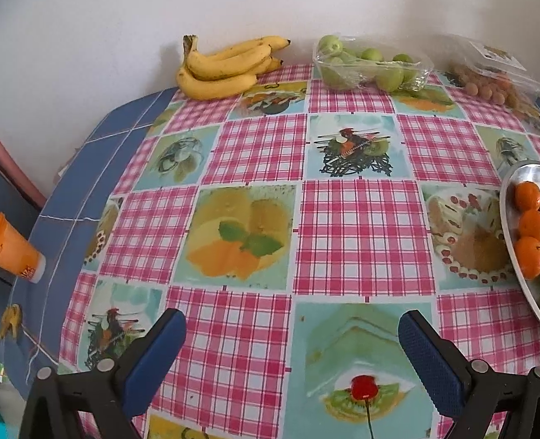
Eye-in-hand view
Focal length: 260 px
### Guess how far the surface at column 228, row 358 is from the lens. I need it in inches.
~7.3 in

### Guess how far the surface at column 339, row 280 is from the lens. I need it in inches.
~8.0 in

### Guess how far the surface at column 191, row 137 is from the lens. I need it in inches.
~14.5 in

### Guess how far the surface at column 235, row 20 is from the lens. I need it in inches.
~15.5 in

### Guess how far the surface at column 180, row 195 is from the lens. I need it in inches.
~11.8 in

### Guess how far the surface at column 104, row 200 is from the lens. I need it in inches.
~13.6 in

